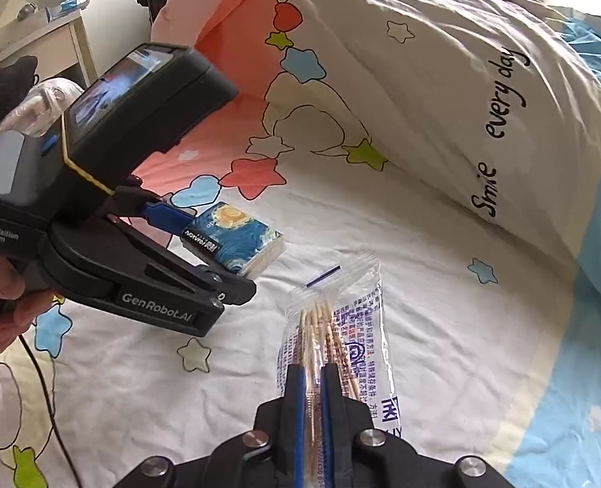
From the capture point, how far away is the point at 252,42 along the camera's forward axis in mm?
407

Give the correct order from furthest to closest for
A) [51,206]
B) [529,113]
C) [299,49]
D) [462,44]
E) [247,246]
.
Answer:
[299,49] → [462,44] → [529,113] → [247,246] → [51,206]

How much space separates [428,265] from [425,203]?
91mm

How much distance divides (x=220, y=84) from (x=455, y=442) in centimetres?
26.3

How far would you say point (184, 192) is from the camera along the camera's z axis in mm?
377

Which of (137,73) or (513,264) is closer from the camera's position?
(137,73)

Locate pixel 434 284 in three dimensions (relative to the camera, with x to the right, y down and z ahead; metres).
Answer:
(0.124, 0.035, 0.282)

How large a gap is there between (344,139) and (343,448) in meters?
0.420

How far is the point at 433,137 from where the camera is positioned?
316mm

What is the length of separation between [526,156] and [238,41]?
0.409 metres

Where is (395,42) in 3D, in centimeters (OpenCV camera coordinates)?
(10.3, -23.2, 30.3)

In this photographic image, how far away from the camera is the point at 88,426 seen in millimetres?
196

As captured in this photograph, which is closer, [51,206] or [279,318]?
[51,206]

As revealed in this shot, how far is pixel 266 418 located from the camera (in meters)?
0.085

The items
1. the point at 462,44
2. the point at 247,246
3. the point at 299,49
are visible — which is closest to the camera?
the point at 247,246

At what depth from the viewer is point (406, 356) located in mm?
236

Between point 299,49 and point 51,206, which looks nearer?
point 51,206

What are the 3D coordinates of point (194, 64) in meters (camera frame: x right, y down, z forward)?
(-0.036, -0.063, 0.095)

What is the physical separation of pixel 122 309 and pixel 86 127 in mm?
70

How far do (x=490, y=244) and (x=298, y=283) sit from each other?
0.215 meters

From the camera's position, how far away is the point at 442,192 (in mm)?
352

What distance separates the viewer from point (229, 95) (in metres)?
0.110

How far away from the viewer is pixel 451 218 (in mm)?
338
